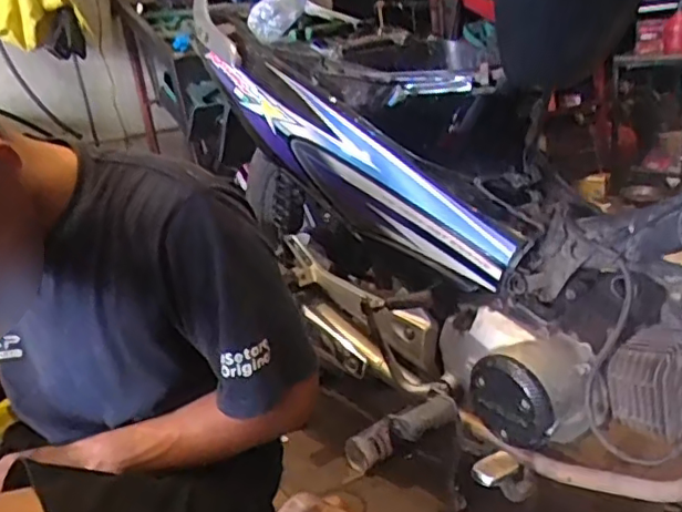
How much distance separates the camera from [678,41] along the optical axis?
86.26 inches

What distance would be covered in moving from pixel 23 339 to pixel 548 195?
0.713 m

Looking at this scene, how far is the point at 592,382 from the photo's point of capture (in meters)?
0.806

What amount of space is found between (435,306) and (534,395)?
0.688 ft

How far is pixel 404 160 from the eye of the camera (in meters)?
0.904

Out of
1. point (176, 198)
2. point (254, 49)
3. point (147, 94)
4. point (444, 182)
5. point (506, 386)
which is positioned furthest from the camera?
point (147, 94)

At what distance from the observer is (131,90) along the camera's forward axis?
224.3 cm

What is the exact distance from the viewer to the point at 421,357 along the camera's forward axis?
1.015m

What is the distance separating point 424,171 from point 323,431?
2.587ft

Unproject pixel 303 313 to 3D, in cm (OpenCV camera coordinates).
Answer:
(-6.6, 10.1, 114.5)

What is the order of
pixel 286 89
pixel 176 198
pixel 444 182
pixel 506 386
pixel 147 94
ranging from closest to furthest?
pixel 176 198
pixel 506 386
pixel 444 182
pixel 286 89
pixel 147 94

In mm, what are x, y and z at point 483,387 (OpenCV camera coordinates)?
(182, 168, 825)

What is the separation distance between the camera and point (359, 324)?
3.756 feet

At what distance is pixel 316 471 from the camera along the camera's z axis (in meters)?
1.271

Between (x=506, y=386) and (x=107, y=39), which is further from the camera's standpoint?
(x=107, y=39)

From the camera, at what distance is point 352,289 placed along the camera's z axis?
1109 millimetres

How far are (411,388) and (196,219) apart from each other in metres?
0.478

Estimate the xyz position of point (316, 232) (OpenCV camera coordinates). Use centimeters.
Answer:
(-5.5, -5.2, 141.2)

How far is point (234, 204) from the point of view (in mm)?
681

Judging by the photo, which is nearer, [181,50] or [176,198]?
[176,198]

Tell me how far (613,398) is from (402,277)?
1.149ft

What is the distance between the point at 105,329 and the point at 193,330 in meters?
0.101
